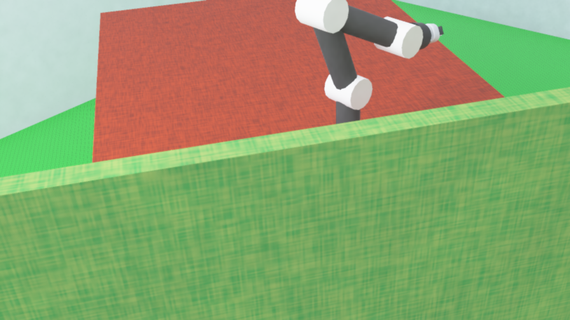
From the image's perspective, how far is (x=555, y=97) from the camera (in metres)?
0.429

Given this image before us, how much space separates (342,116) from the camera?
4.515ft

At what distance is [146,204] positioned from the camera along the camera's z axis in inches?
15.24

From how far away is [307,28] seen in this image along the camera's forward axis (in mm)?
2172

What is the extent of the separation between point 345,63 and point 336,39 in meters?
0.066

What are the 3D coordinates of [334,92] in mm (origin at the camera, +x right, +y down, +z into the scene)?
(109, -148, 1348)

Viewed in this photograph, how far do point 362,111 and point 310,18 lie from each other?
19.95 inches

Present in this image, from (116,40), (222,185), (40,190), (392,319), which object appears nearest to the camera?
(40,190)

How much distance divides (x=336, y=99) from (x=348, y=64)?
0.098 m

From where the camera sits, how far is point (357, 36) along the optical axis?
1260 millimetres

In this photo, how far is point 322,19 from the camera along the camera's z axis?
1166mm

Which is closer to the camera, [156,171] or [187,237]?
[156,171]

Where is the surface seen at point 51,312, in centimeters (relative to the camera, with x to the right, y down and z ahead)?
(-15.7, 10.3, 41.6)

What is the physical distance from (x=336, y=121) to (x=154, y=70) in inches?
30.52

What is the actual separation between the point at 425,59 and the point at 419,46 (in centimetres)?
61.3

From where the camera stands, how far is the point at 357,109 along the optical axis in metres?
1.350

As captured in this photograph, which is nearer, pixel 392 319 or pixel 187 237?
pixel 187 237

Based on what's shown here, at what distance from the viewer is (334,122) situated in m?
1.612

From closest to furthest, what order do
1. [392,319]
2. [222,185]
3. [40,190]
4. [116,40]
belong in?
[40,190] < [222,185] < [392,319] < [116,40]

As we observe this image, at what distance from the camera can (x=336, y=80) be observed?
131.4cm

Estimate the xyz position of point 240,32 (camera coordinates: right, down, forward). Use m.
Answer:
(-0.155, -0.451, 2.170)

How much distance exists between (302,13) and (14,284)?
91.0 centimetres
